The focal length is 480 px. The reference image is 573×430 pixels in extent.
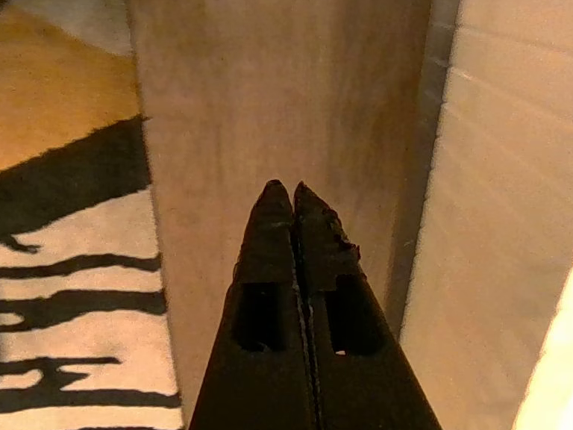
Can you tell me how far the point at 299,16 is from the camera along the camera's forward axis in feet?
1.67

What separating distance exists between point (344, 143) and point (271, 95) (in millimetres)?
102

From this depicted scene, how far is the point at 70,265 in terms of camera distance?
2.014 ft

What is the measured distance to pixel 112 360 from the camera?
0.69 meters

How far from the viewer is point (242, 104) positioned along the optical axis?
21.50 inches

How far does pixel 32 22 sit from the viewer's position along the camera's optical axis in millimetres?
489

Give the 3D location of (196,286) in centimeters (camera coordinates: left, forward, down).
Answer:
(12.4, 64.5, 9.7)

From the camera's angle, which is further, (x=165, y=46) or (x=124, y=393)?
(x=124, y=393)

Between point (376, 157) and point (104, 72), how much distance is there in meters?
0.32

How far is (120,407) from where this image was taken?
2.384ft

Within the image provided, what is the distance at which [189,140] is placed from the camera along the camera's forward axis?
558 mm

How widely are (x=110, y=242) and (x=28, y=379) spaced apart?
0.929ft

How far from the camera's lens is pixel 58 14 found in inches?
19.22

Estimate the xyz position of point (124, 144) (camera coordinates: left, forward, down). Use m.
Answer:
(0.191, 0.553, -0.083)

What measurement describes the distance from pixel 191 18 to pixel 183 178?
18.1 centimetres

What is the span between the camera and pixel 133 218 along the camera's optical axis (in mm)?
593

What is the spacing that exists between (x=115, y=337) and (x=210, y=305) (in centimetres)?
14.9

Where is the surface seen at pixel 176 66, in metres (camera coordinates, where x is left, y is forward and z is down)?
(0.121, 0.521, -0.162)

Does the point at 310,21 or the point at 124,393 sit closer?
the point at 310,21

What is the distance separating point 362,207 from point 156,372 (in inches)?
15.40
